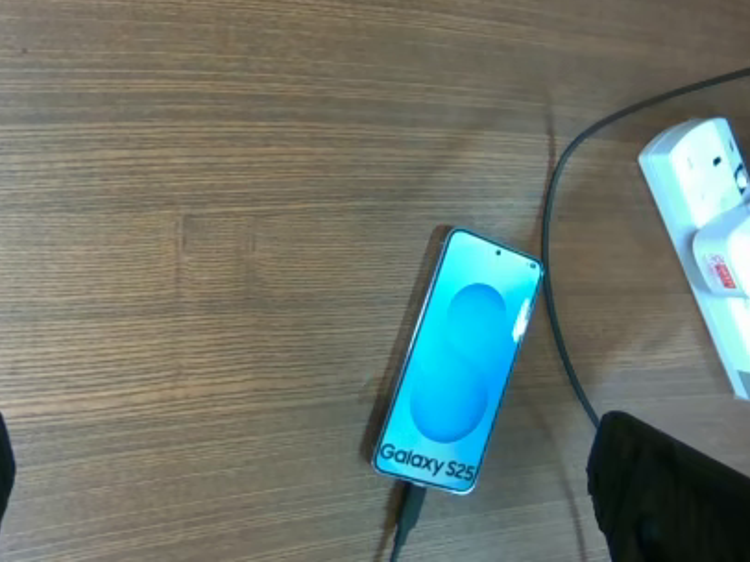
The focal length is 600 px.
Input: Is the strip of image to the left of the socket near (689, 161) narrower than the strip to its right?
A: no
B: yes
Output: A
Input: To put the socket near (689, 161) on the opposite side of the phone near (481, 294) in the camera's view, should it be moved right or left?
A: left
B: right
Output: A
